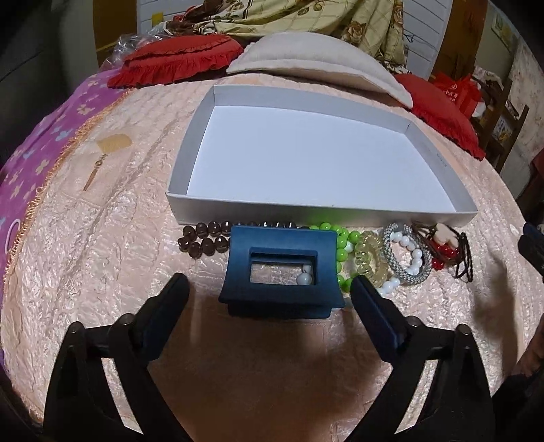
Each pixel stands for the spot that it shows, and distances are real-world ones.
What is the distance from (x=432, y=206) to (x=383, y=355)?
0.21 metres

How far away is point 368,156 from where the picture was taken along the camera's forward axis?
22.7 centimetres

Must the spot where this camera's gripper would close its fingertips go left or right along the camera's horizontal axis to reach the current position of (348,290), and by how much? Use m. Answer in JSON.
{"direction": "right", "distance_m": 0.053}

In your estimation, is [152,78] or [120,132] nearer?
[120,132]

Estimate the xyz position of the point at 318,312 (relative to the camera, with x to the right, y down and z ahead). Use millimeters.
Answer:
(29, 52, 113)

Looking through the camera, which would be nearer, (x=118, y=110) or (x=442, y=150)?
(x=118, y=110)

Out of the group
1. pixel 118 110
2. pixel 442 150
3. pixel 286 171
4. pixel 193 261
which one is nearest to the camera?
pixel 193 261

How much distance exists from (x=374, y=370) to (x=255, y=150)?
21.8 centimetres

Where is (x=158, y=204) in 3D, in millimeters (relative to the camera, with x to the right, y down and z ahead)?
(-89, -15, 151)

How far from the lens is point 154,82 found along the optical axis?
1.052 feet

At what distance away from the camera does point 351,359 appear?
0.10 meters

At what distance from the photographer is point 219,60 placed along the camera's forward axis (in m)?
0.33

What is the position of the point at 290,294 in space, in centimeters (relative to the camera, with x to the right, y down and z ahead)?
(1.1, 3.8, 10.8)

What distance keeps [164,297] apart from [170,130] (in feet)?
0.65

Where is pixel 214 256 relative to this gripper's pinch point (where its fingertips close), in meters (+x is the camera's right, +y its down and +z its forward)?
(-0.037, -0.012, 0.008)

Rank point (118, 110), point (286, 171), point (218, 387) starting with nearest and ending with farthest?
point (218, 387) < point (286, 171) < point (118, 110)

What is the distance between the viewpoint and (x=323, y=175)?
0.19 m

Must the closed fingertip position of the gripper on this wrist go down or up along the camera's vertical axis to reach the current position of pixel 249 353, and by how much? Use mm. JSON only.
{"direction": "down", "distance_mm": 40}

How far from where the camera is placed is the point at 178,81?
34.0 centimetres

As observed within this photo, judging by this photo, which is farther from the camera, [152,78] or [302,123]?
[152,78]

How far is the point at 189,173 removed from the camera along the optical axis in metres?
0.17

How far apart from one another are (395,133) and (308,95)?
16.7 cm

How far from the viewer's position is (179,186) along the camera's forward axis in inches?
5.82

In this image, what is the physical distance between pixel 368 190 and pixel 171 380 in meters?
0.22

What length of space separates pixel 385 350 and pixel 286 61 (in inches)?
18.66

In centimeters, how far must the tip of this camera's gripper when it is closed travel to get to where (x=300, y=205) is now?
5.0

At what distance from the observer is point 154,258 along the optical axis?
0.13 metres
